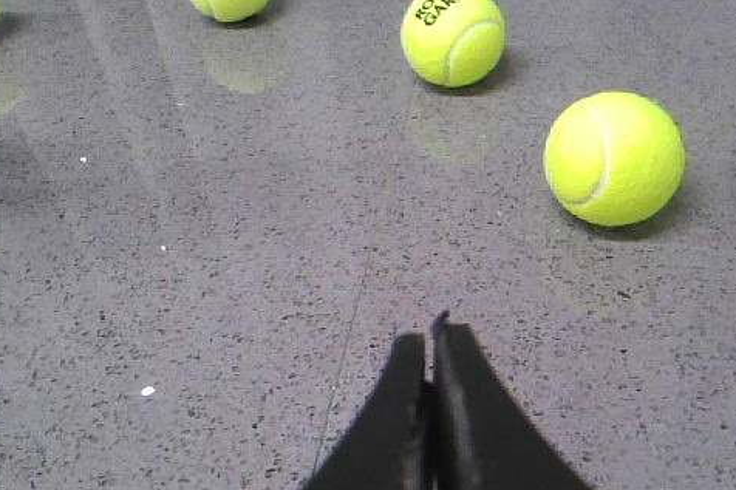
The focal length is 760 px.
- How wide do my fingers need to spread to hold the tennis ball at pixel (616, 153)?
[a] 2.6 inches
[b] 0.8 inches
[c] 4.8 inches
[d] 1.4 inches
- a
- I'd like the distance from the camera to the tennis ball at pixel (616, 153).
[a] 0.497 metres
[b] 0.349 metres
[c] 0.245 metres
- b
